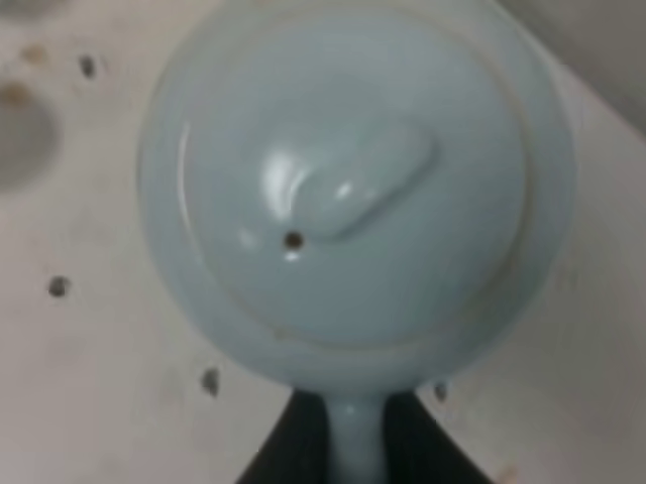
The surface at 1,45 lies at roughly 30.7 cm from the camera.
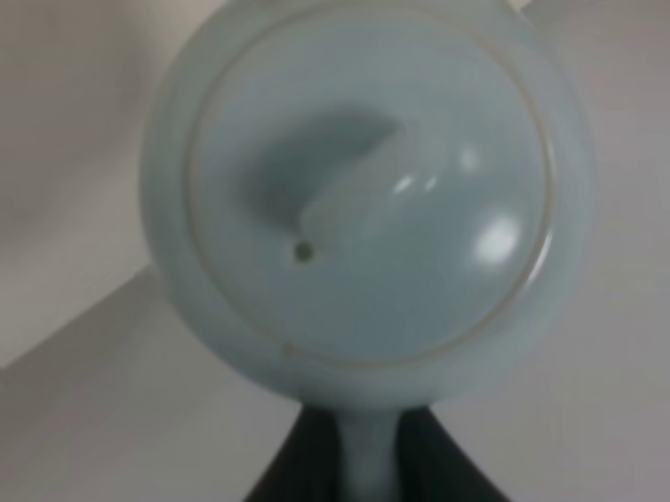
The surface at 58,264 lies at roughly 29.4 cm from the camera.
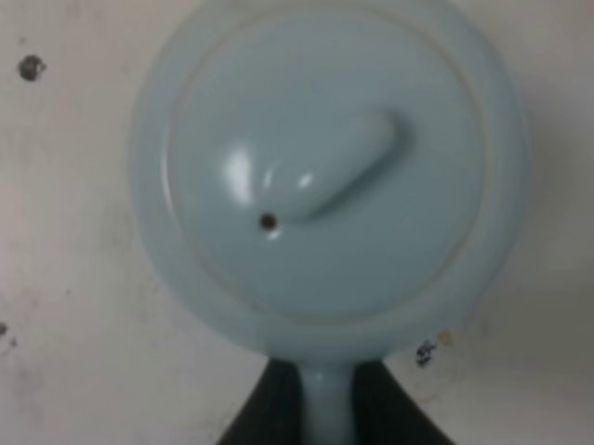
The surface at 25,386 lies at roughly 22.6 cm from the camera.
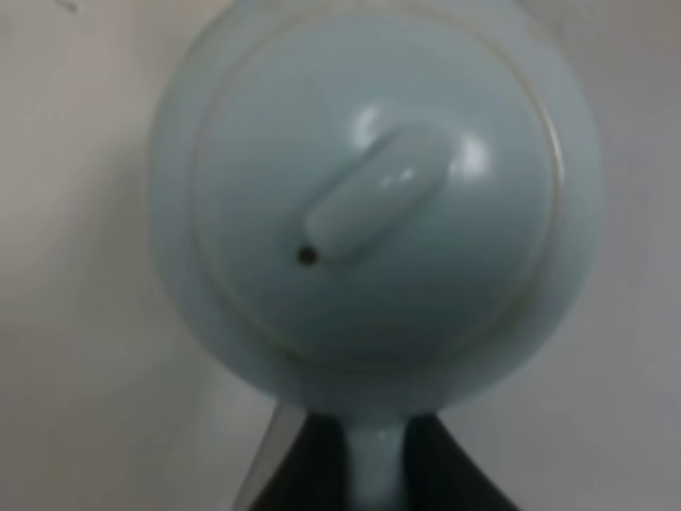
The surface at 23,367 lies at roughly 19.1 cm from the camera.
